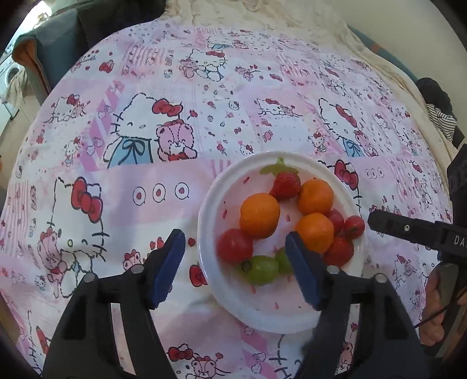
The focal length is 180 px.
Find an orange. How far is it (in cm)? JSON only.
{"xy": [260, 212], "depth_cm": 15.4}
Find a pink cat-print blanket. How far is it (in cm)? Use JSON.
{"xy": [124, 152], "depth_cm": 16.2}
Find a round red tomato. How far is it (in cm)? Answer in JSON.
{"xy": [234, 244], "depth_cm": 14.6}
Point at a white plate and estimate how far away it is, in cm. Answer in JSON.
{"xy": [276, 307], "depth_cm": 14.4}
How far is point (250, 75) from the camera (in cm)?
29.2
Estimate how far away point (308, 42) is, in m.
0.565
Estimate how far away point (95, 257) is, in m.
0.127
